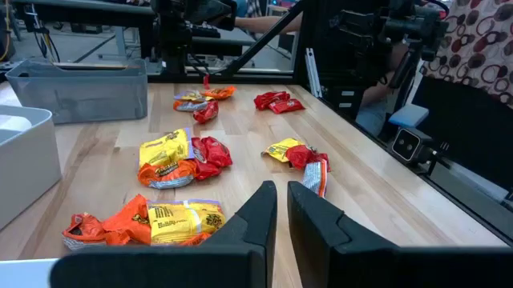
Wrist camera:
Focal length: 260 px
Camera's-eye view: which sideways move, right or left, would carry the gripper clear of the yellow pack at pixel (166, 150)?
right
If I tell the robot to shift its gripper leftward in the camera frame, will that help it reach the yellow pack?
yes
